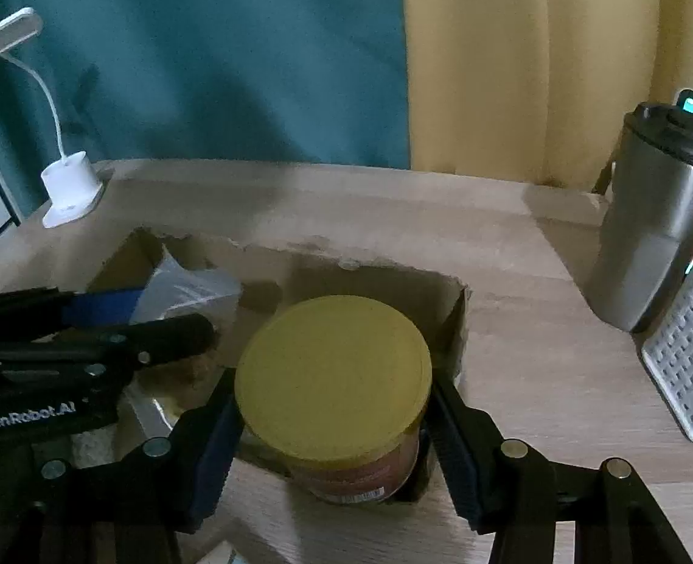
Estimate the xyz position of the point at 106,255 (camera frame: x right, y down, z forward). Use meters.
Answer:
(-0.285, -0.031, 0.378)

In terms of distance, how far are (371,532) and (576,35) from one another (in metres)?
0.45

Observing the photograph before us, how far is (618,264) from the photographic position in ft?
0.73

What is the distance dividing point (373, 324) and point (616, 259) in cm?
22.3

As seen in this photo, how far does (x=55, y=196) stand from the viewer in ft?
1.47

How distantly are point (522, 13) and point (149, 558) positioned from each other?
41.8 cm

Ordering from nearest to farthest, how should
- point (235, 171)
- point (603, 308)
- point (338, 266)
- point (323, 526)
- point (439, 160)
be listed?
1. point (323, 526)
2. point (338, 266)
3. point (603, 308)
4. point (439, 160)
5. point (235, 171)

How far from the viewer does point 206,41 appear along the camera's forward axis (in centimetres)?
37.3

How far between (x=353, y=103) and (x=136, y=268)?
0.30 meters

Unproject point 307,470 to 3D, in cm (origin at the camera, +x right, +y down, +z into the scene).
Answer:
(-1.0, 5.0, 9.1)

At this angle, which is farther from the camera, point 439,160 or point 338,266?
point 439,160

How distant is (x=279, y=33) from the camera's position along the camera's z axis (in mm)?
354

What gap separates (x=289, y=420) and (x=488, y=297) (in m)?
0.24

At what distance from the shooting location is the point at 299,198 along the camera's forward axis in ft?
1.39

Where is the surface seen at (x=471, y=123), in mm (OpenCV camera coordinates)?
(143, -177, 380)

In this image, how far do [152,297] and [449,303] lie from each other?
0.543ft

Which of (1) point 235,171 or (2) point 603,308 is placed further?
(1) point 235,171

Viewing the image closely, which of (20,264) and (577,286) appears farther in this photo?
(20,264)

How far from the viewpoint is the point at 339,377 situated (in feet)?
0.33

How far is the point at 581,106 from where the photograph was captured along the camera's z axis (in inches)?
12.76

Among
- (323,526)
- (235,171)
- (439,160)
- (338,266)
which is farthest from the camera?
(235,171)

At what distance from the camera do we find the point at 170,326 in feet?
0.47

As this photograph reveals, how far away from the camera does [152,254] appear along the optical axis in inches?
11.31
